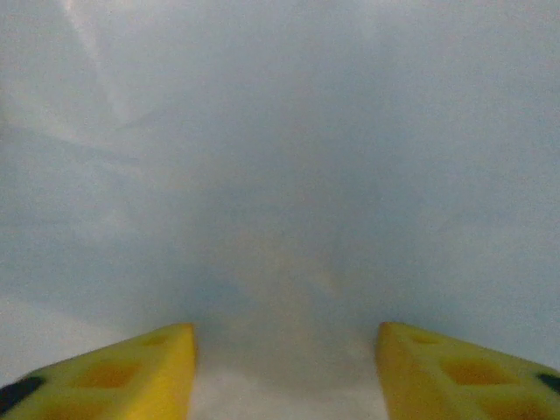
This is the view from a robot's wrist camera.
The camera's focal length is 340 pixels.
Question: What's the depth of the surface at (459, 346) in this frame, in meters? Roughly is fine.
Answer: 0.07 m

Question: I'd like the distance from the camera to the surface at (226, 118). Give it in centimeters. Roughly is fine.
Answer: 9 cm

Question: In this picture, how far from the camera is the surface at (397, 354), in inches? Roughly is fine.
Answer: 3 in

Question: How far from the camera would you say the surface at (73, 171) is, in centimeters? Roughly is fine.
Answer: 9 cm

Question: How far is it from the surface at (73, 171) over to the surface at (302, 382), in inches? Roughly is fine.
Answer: 3 in

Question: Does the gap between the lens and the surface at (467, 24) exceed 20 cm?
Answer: no

